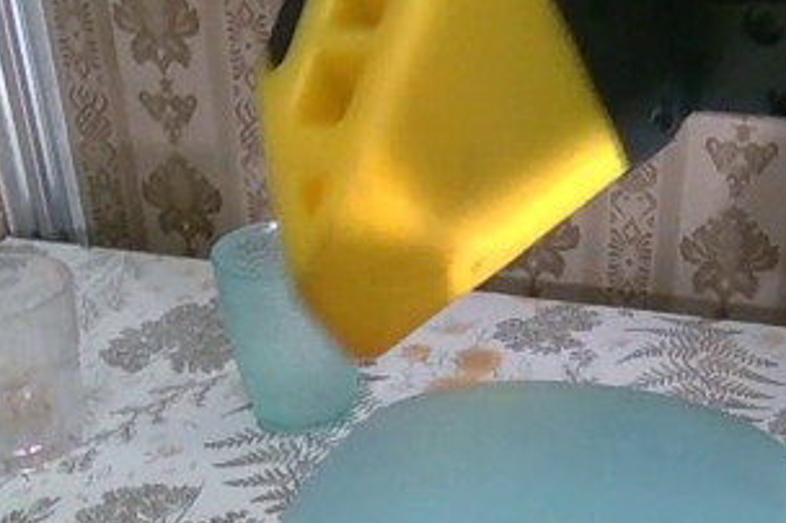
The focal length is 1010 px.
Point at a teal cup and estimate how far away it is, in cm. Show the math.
Pixel: (301, 379)
Edge pixels: (240, 228), (319, 425)
Apparent size = sqrt((319 - 240)**2 + (425 - 228)**2) = 212 px
True size ~ 11.2 cm
Distance = focal length * true size / apparent size = 1010 * 11.2 / 212 = 53.4 cm
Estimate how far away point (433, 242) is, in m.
0.128
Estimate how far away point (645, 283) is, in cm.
73.6
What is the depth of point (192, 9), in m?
0.714
